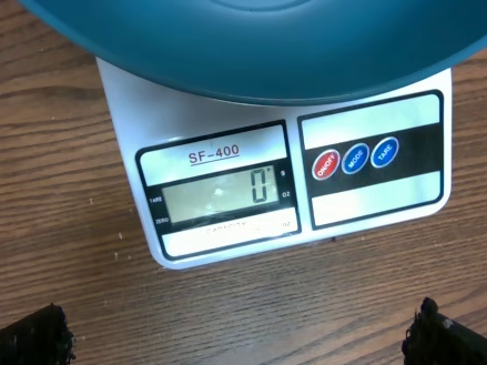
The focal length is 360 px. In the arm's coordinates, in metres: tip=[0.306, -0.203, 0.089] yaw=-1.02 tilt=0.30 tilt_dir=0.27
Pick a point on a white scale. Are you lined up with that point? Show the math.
White scale: at (259, 179)
Spot straight below the gripper: (229, 241)
Error right in the picture: about 0.013 m
Error up in the picture: about 0.031 m
Picture right, in the arm's axes = (cos(yaw), sin(yaw)) = (cos(-1.02), sin(-1.02)) = (0.523, -0.852)
Picture up, in the arm's axes = (-sin(yaw), cos(yaw)) = (0.852, 0.523)
Move = error right * picture right + error up * picture up = 0.013 * (0.523, -0.852) + 0.031 * (0.852, 0.523) = (0.033, 0.005) m
New position = tip + move = (0.306, -0.203) + (0.033, 0.005) = (0.339, -0.198) m
Length of the move = sqrt(0.033^2 + 0.005^2) = 0.033 m
Lined up (within 0.02 m)? 0.033 >= 0.02, so no
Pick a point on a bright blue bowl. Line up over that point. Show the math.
Bright blue bowl: at (256, 51)
Spot straight below the gripper: (229, 241)
Error right in the picture: about 0.007 m
Error up in the picture: about 0.078 m
Picture right, in the arm's axes = (cos(yaw), sin(yaw)) = (cos(-1.02), sin(-1.02)) = (0.523, -0.852)
Picture up, in the arm's axes = (-sin(yaw), cos(yaw)) = (0.852, 0.523)
Move = error right * picture right + error up * picture up = 0.007 * (0.523, -0.852) + 0.078 * (0.852, 0.523) = (0.070, 0.035) m
New position = tip + move = (0.306, -0.203) + (0.070, 0.035) = (0.376, -0.168) m
Length of the move = sqrt(0.070^2 + 0.035^2) = 0.078 m
Lined up before moving (within 0.02 m)? 0.078 >= 0.02, so no
